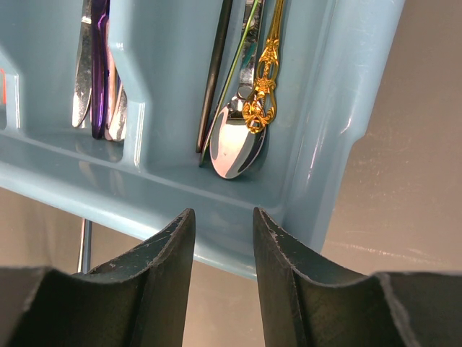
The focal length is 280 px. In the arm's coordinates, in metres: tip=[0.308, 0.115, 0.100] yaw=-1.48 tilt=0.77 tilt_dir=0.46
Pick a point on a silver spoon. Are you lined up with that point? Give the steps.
Silver spoon: at (234, 147)
Going straight down, the gripper lands at: (251, 192)
Offset right in the picture ≈ -0.014 m
Offset up in the picture ≈ 0.030 m
Picture right, in the arm's axes = (cos(yaw), sin(yaw)) = (cos(-1.48), sin(-1.48)) = (0.091, -0.996)
Picture up, in the arm's axes = (-sin(yaw), cos(yaw)) = (0.996, 0.091)
Move = offset right × picture right + offset up × picture up = -0.014 × (0.091, -0.996) + 0.030 × (0.996, 0.091) = (0.029, 0.017) m
Goal = tip + move = (0.308, 0.115) + (0.029, 0.017) = (0.337, 0.132) m
Length of the move = √(0.029² + 0.017²) = 0.034 m
Lined up (within 0.02 m)? 0.034 ≥ 0.02, so no
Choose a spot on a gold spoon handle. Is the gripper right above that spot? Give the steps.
Gold spoon handle: at (257, 118)
Going straight down, the gripper lands at: (251, 192)
Offset right in the picture ≈ 0.001 m
Offset up in the picture ≈ 0.051 m
Picture right, in the arm's axes = (cos(yaw), sin(yaw)) = (cos(-1.48), sin(-1.48)) = (0.091, -0.996)
Picture up, in the arm's axes = (-sin(yaw), cos(yaw)) = (0.996, 0.091)
Move = offset right × picture right + offset up × picture up = 0.001 × (0.091, -0.996) + 0.051 × (0.996, 0.091) = (0.051, 0.004) m
Goal = tip + move = (0.308, 0.115) + (0.051, 0.004) = (0.359, 0.119) m
Length of the move = √(0.051² + 0.004²) = 0.051 m
Lined up (within 0.02 m)? 0.051 ≥ 0.02, so no
